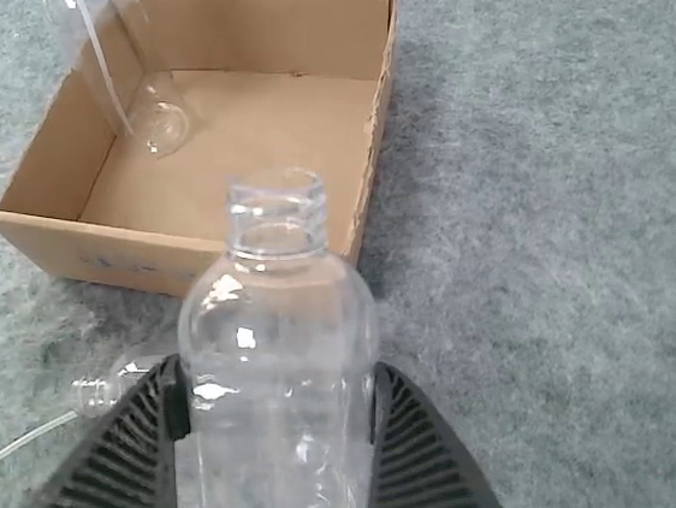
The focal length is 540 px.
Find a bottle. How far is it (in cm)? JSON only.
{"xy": [289, 446], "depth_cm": 12.7}
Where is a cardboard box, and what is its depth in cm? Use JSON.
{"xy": [284, 78], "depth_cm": 31.2}
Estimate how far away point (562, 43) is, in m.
0.29
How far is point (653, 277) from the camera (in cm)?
22.6
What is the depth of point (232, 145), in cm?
29.7
